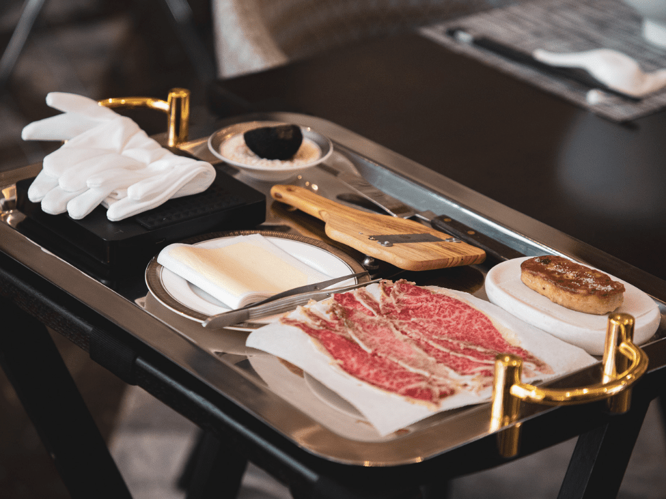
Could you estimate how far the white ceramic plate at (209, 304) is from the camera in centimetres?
84.5 cm
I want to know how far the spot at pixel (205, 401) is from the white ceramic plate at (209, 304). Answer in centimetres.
9.7 cm
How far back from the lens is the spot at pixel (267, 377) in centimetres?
77.7 cm
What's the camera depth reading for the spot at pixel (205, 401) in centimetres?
77.1 cm
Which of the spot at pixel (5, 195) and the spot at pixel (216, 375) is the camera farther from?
the spot at pixel (5, 195)
